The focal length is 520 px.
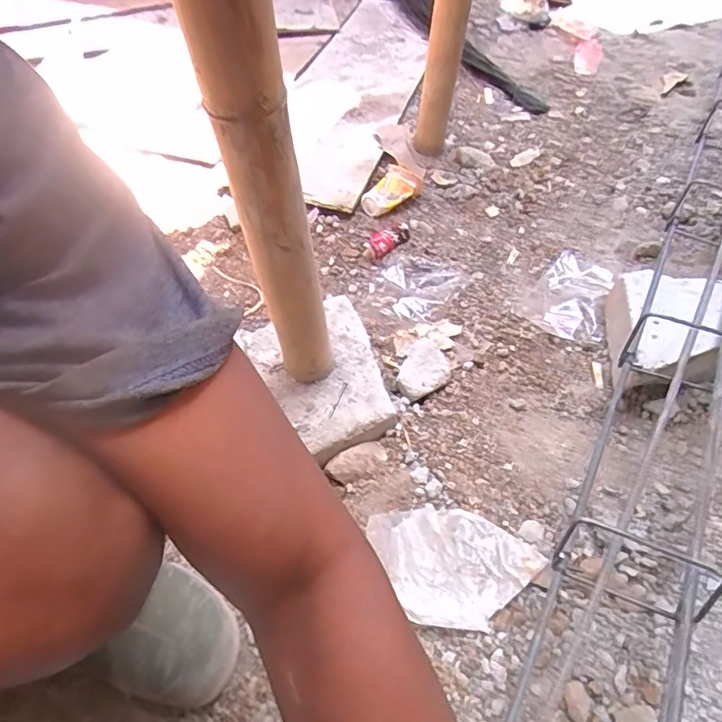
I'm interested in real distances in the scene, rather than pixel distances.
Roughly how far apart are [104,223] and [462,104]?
1.014 meters

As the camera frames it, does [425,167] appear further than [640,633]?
Yes

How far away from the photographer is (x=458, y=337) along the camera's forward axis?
2.327 feet

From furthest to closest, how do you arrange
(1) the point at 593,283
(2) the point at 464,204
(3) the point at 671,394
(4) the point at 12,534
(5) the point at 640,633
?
1. (2) the point at 464,204
2. (1) the point at 593,283
3. (3) the point at 671,394
4. (5) the point at 640,633
5. (4) the point at 12,534

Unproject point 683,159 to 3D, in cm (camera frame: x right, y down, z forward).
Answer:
(55.1, -34.4, 89.0)

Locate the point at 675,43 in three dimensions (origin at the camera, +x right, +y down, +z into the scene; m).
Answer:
(0.632, -0.638, 1.048)

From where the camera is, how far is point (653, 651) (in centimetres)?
49.2

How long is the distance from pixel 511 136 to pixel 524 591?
2.559 ft

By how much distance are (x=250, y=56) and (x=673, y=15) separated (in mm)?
1318

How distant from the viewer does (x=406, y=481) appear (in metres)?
0.591

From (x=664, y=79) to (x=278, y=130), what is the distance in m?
0.992

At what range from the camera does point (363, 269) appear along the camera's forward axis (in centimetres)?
78.1

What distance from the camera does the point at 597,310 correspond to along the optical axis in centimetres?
72.9

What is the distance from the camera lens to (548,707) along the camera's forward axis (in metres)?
0.475

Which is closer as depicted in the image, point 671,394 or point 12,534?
point 12,534

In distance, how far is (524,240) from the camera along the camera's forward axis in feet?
2.710

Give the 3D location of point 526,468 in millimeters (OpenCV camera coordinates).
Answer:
(195, 126, 615)

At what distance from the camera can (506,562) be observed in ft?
1.749

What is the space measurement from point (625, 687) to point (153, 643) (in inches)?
16.95

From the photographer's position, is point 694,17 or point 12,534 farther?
point 694,17

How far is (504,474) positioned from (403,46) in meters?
0.950

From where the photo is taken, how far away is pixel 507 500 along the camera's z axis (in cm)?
58.9

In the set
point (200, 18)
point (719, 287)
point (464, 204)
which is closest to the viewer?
point (200, 18)
